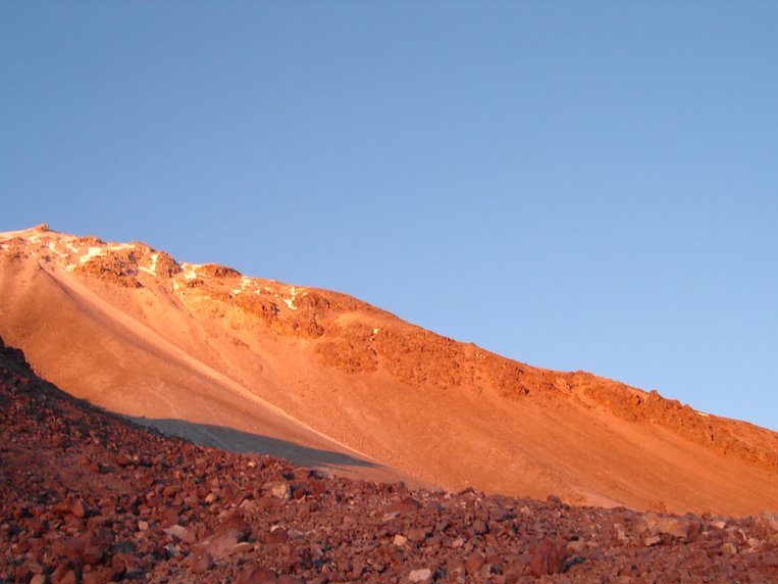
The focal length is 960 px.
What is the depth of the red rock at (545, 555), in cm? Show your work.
Edges: (529, 558), (566, 558)
Physical size ≈ 26.3 cm
Size in pixels = 566 − 529 = 37 px
Distance from the camera = focal length × physical size / size in pixels = 960 × 26.3 / 37 = 682.4 cm
